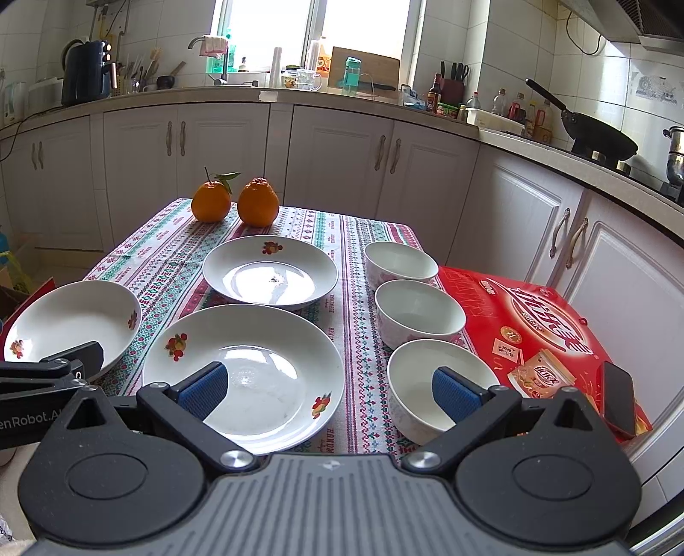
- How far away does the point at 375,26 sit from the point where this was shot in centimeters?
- 125.7 cm
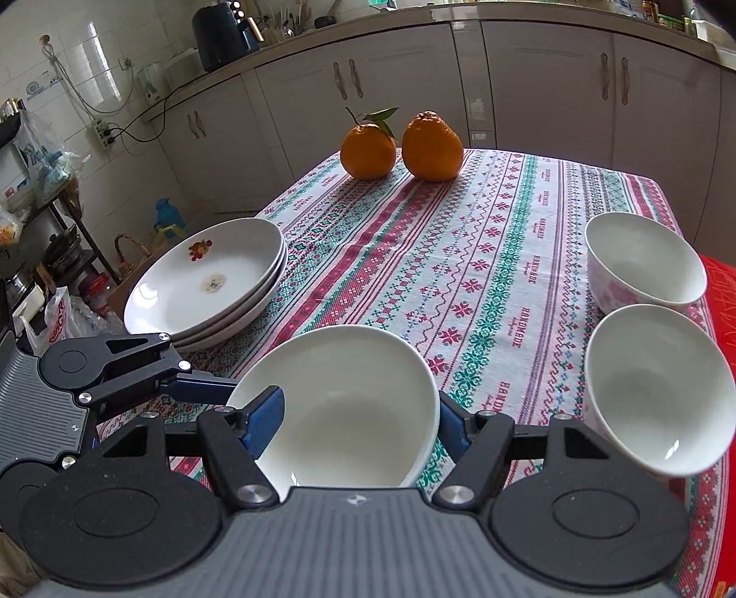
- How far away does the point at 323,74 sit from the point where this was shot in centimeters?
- 94.8 cm
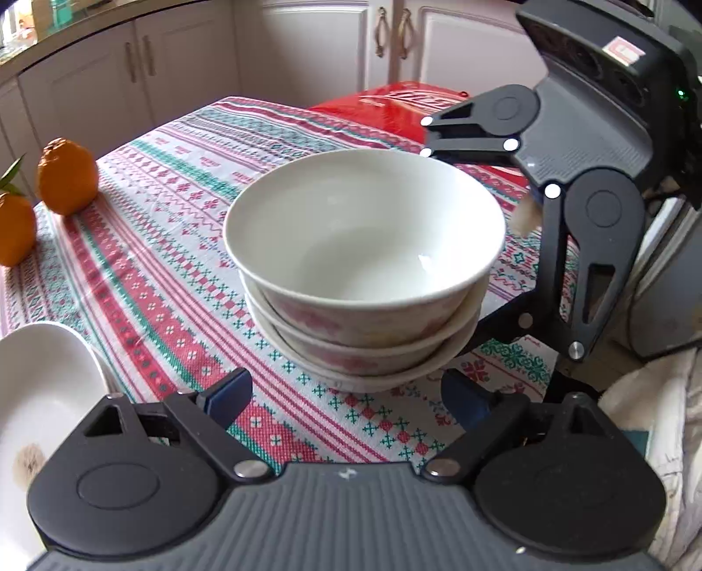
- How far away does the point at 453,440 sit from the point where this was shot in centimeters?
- 15.2 cm
